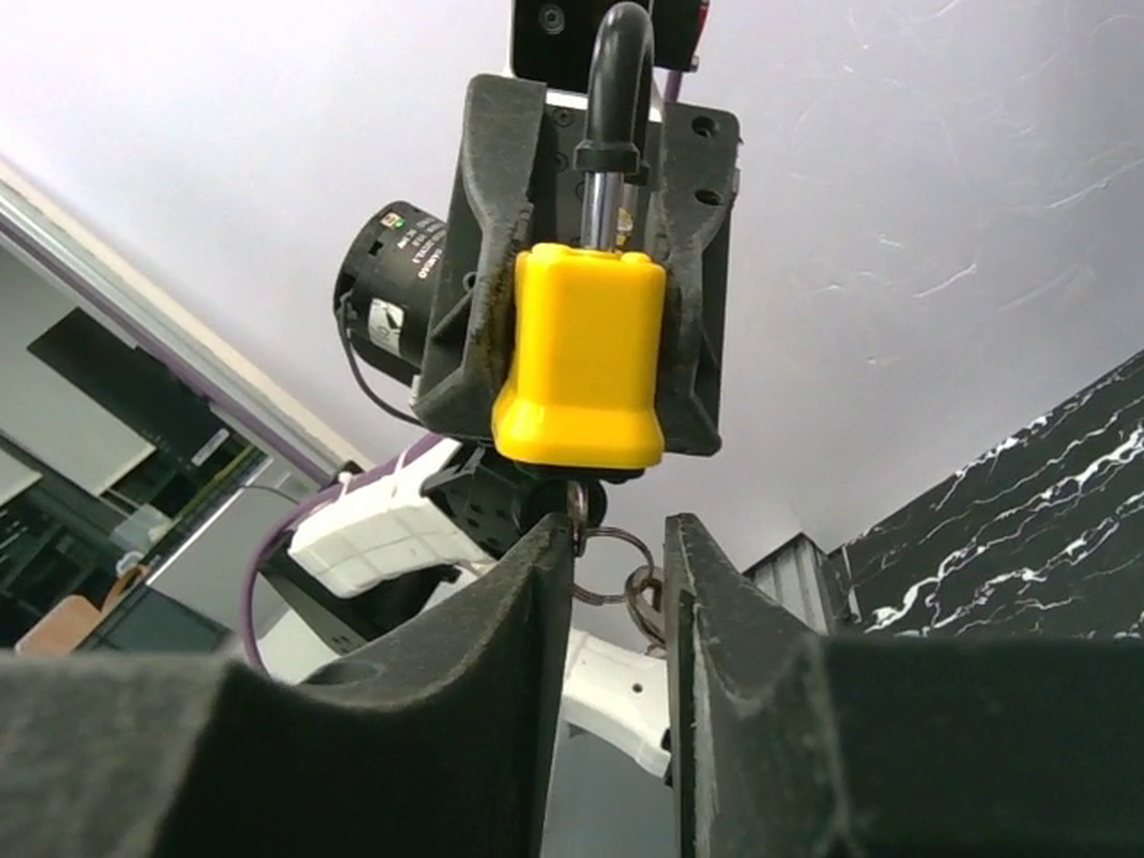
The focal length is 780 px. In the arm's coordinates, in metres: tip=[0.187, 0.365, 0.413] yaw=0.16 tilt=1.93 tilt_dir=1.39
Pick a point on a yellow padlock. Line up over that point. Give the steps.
Yellow padlock: at (572, 415)
Spot straight below the gripper: (614, 528)
Gap right in the picture ≈ 0.014 m, after correcting for the viewing angle (in raw pixels, the point is left of the landing spot)
Gap up in the picture ≈ -0.014 m, after correcting for the viewing angle (in raw pixels, the point is above the landing spot)
Picture right, in the arm's axes = (cos(yaw), sin(yaw)) = (cos(0.16), sin(0.16)) = (0.987, 0.159)
Picture up, in the arm's axes = (-sin(yaw), cos(yaw)) = (-0.159, 0.987)
Move = gap right × picture right + gap up × picture up = 0.014 × (0.987, 0.159) + (-0.014) × (-0.159, 0.987) = (0.016, -0.012) m
Target = tip + move = (0.187, 0.365) + (0.016, -0.012) = (0.203, 0.353) m
Distance to move = √(0.016² + (-0.012)²) = 0.02000 m
Already lined up (within 0.02 m)? 0.02000 ≥ 0.02, so no
